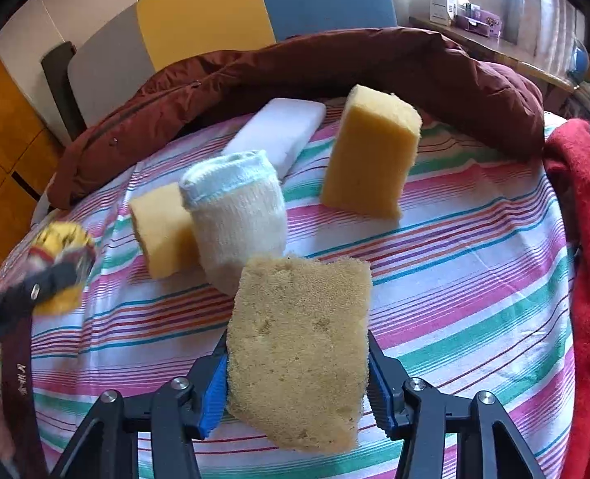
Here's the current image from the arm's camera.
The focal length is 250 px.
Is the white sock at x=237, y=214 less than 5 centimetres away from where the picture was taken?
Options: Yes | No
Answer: No
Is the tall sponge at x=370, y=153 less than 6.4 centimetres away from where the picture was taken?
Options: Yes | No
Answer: No
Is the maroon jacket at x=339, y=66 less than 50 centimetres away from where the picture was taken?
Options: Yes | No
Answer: Yes
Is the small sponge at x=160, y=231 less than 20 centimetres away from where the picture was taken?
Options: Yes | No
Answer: Yes
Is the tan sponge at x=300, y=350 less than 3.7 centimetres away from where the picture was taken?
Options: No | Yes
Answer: No
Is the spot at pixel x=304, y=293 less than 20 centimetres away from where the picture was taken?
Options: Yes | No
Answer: Yes
